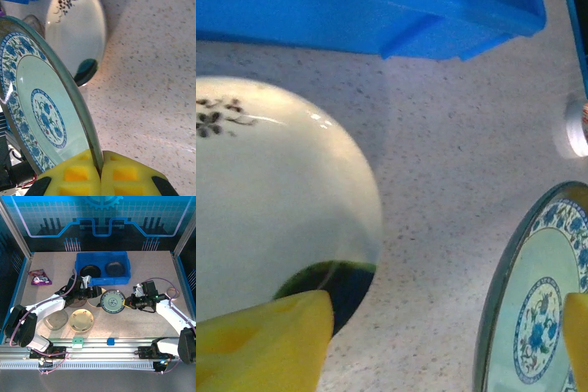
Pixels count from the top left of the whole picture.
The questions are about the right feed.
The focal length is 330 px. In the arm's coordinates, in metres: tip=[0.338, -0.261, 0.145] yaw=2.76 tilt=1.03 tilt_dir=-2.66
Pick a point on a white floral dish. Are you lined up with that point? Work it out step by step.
White floral dish: pixel (257, 198)
Spot straight below the gripper: (274, 288)
Gap right in the image ≈ -0.016 m
Gap up in the image ≈ 0.048 m
Image right, in the arm's axes = (cos(yaw), sin(yaw)) = (cos(2.76), sin(2.76)) = (-0.928, 0.372)
Image up, in the arm's axes = (-sin(yaw), cos(yaw)) = (-0.372, -0.928)
Move = gap right × image right + gap up × image up = -0.016 × (-0.928, 0.372) + 0.048 × (-0.372, -0.928) = (-0.003, -0.050) m
Goal = tip + move = (0.338, -0.261) + (-0.003, -0.050) = (0.335, -0.311) m
Distance to move = √((-0.003)² + (-0.050)²) = 0.050 m
Lined up (within 0.02 m)? 0.050 ≥ 0.02, so no
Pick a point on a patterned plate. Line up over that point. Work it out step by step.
Patterned plate: pixel (542, 299)
Spot straight below the gripper: (274, 288)
Gap right in the image ≈ 0.106 m
Gap up in the image ≈ -0.006 m
Image right, in the arm's axes = (cos(yaw), sin(yaw)) = (cos(2.76), sin(2.76)) = (-0.928, 0.372)
Image up, in the arm's axes = (-sin(yaw), cos(yaw)) = (-0.372, -0.928)
Move = gap right × image right + gap up × image up = 0.106 × (-0.928, 0.372) + (-0.006) × (-0.372, -0.928) = (-0.096, 0.045) m
Goal = tip + move = (0.338, -0.261) + (-0.096, 0.045) = (0.242, -0.216) m
Distance to move = √((-0.096)² + 0.045²) = 0.106 m
Lined up to begin with (within 0.02 m)? 0.106 ≥ 0.02, so no
